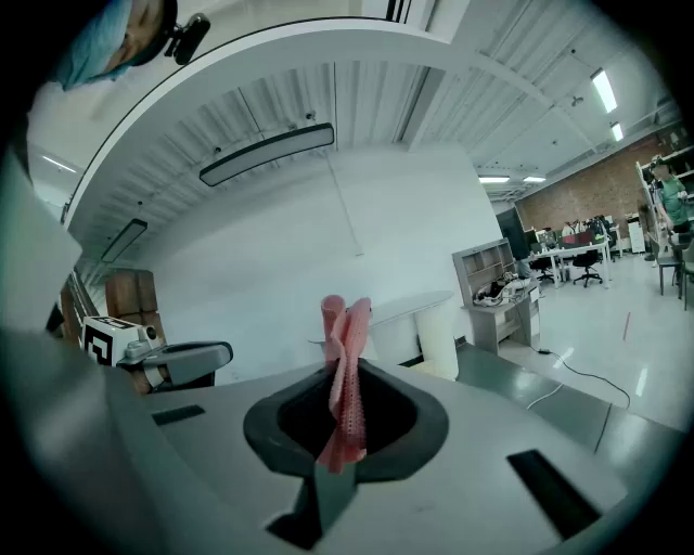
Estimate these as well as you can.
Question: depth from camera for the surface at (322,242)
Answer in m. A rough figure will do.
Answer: 1.56 m

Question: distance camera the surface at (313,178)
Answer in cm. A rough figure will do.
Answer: 158 cm

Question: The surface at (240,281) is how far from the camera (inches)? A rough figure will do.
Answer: 59 in

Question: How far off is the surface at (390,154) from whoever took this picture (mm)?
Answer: 1647 mm

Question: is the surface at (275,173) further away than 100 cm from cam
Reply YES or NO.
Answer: YES

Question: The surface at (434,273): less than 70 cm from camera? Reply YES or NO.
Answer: NO

